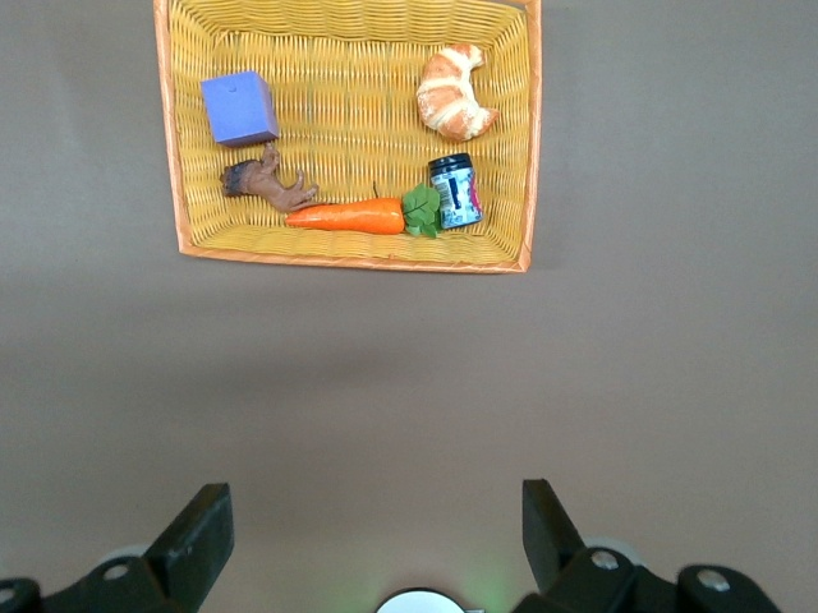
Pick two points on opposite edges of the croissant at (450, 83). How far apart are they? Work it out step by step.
Physical span ≈ 9.6 cm
Opposite edges: (442, 51), (466, 139)
Span in the image = √((466 − 442)² + (139 − 51)²) = 91 px
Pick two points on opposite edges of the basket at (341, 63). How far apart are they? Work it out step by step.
Physical span ≈ 39.4 cm
Opposite edges: (166, 136), (538, 136)
Span in the image = 538 − 166 = 372 px
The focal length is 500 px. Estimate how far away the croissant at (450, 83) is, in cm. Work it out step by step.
Depth = focal length × physical span ÷ span in the image = 500 × 9.6 ÷ 91 = 52.7 cm
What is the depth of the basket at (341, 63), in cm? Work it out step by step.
Depth = focal length × physical span ÷ span in the image = 500 × 39.4 ÷ 372 = 53.0 cm
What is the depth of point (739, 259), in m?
0.602
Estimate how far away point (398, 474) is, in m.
0.664
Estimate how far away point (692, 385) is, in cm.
63.4
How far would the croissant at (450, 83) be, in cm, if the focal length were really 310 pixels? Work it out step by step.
Depth = focal length × physical span ÷ span in the image = 310 × 9.6 ÷ 91 = 32.7 cm
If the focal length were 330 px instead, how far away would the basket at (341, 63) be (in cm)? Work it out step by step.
Depth = focal length × physical span ÷ span in the image = 330 × 39.4 ÷ 372 = 35.0 cm
